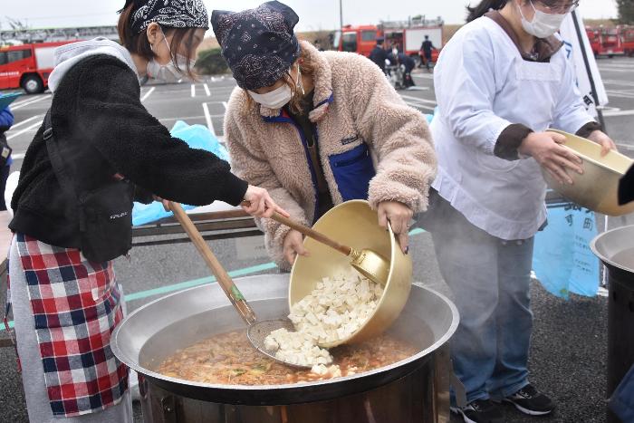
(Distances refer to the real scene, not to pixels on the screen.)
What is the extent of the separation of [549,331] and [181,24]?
3078 millimetres

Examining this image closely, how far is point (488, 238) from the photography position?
2670mm

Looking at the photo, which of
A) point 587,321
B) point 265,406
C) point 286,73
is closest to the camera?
point 265,406

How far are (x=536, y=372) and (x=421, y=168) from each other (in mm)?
1974

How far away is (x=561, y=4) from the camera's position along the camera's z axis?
2.35 m

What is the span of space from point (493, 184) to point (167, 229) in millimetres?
2053

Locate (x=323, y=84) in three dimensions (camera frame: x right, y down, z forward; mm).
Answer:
(24, -442, 2152)

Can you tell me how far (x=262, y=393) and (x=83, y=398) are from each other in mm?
853

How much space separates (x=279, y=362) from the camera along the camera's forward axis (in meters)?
1.94

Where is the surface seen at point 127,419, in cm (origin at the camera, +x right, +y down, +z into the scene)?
(-68, 74, 221)

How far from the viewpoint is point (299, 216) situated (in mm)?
2270

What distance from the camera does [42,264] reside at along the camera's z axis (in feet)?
6.33

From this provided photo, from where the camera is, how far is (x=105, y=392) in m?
2.07

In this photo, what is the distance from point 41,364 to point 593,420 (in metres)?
2.52

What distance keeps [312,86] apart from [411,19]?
36216mm

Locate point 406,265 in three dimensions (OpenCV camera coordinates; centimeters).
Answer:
(27, 16, 187)

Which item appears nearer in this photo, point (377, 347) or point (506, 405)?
point (377, 347)

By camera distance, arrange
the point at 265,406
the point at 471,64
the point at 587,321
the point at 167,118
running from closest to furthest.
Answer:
the point at 265,406 → the point at 471,64 → the point at 587,321 → the point at 167,118

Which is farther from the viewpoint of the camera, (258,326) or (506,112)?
(506,112)

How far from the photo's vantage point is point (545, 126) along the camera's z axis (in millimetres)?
2578

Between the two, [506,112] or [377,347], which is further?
[506,112]

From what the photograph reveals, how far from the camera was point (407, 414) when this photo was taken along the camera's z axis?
171 centimetres

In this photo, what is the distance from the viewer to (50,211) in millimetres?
1845
